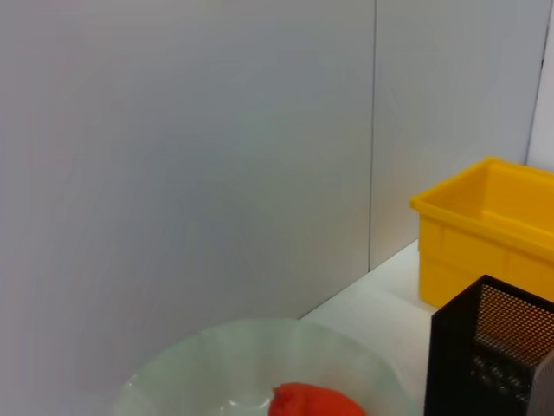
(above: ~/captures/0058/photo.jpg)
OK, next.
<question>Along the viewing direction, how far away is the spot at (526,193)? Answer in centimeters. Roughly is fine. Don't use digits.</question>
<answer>fifty-four centimetres</answer>
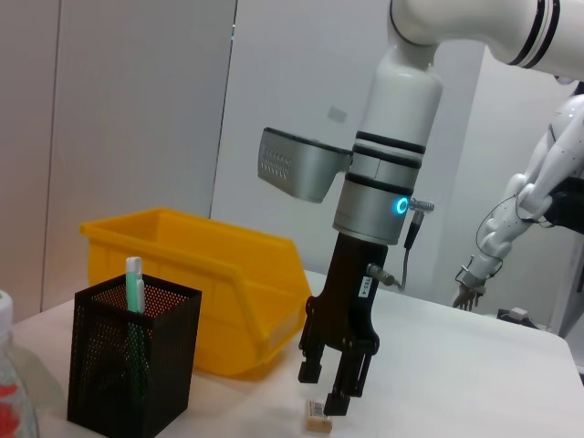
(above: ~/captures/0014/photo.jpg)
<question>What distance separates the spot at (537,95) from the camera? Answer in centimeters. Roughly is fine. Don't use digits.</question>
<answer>two hundred thirty-eight centimetres</answer>
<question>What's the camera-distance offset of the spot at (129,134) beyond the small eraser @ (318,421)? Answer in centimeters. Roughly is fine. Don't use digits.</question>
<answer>twenty-three centimetres</answer>
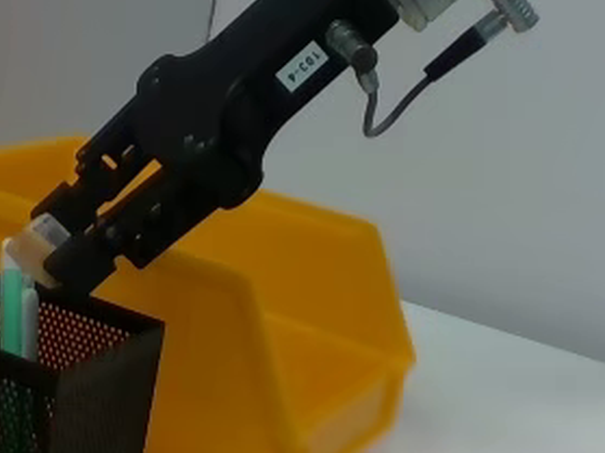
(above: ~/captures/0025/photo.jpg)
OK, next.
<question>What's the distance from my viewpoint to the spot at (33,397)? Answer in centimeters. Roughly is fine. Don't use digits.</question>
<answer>forty-three centimetres</answer>
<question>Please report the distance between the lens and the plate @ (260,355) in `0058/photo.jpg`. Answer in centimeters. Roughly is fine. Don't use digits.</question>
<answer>forty-four centimetres</answer>
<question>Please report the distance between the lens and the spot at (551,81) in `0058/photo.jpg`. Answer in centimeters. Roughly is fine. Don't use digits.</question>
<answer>seventy-seven centimetres</answer>
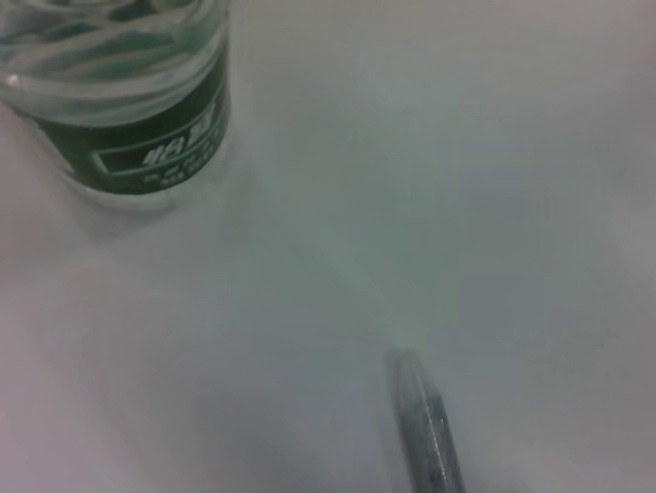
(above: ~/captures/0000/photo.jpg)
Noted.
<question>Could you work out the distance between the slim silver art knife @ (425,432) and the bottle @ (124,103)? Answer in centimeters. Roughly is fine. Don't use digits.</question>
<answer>fourteen centimetres</answer>
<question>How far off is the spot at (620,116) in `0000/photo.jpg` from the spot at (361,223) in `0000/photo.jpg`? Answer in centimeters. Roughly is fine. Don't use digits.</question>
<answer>eleven centimetres</answer>
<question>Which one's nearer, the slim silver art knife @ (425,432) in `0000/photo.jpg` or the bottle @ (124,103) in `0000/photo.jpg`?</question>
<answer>the bottle</answer>
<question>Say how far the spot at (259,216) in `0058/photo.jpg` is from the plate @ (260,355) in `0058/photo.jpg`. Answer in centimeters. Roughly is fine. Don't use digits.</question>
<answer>twelve centimetres</answer>
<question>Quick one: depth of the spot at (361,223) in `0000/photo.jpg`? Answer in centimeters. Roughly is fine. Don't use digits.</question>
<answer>twenty-three centimetres</answer>
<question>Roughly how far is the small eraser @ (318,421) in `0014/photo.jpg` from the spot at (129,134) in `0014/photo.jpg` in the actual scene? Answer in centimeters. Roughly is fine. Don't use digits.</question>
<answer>forty-three centimetres</answer>
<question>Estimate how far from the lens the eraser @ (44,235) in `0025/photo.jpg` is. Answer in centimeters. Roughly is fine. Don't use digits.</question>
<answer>forty-nine centimetres</answer>
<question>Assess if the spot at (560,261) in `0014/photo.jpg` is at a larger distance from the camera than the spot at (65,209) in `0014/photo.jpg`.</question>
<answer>yep</answer>
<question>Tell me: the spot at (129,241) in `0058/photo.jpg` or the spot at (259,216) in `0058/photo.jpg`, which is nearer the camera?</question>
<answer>the spot at (129,241) in `0058/photo.jpg`</answer>
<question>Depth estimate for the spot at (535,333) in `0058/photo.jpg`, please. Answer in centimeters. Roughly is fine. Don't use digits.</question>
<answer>thirty-eight centimetres</answer>
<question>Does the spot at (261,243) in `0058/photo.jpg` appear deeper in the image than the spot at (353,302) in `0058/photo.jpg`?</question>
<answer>nope</answer>
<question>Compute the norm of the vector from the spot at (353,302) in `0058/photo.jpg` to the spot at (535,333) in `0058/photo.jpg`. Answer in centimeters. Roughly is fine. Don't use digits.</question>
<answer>twenty centimetres</answer>
